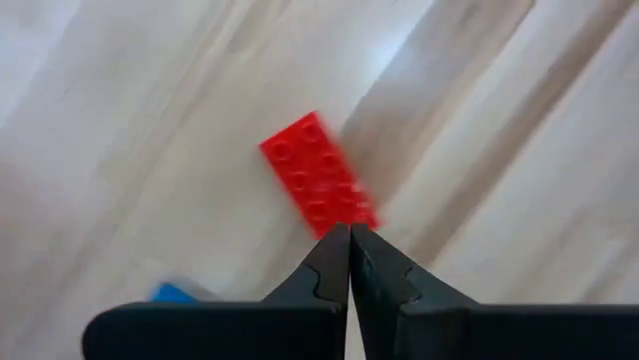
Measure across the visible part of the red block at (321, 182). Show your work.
Actual size ≈ 3.3 cm
Opposite edges: (293, 201), (349, 166)
Apparent size = sqrt((349 - 293)^2 + (201 - 166)^2) = 66 px
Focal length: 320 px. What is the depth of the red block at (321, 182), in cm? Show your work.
Depth = focal length * actual size / apparent size = 320 * 3.3 / 66 = 16.0 cm
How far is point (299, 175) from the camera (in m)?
0.161
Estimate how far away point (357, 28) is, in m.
0.166
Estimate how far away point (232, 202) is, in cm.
17.1
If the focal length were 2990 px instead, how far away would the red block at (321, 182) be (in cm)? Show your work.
Depth = focal length * actual size / apparent size = 2990 * 3.3 / 66 = 149.5 cm
